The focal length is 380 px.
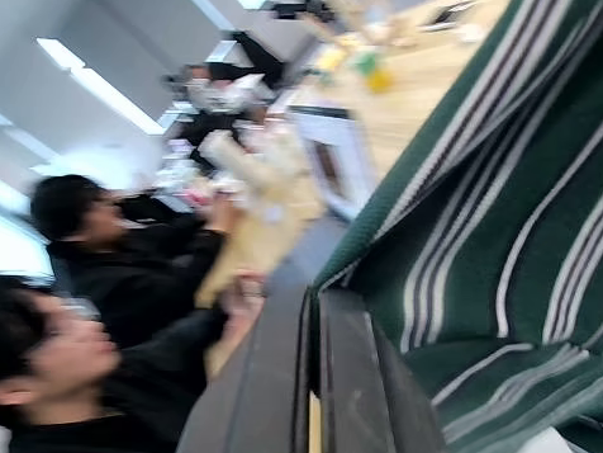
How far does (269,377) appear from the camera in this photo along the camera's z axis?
6.5 cm

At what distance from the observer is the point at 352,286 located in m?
0.10

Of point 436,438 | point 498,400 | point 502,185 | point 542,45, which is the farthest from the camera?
point 498,400

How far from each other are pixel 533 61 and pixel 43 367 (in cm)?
72.1

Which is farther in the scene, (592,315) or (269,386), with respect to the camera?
(592,315)

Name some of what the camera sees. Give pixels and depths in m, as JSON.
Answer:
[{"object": "T-shirt", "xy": [546, 241], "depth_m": 0.115}]

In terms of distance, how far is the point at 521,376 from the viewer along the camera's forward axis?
0.14 m

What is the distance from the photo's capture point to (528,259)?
0.12 metres

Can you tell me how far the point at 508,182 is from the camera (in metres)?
0.10

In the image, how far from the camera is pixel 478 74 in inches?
3.32

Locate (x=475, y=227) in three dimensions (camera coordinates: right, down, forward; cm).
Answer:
(5.0, 0.1, 11.1)

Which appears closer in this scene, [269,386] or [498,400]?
[269,386]

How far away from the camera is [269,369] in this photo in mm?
66

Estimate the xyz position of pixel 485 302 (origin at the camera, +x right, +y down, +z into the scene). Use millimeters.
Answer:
(59, 25, 122)

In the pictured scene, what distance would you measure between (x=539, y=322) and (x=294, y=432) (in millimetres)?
106

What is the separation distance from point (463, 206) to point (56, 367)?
0.69m

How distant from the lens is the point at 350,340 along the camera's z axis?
0.07 metres
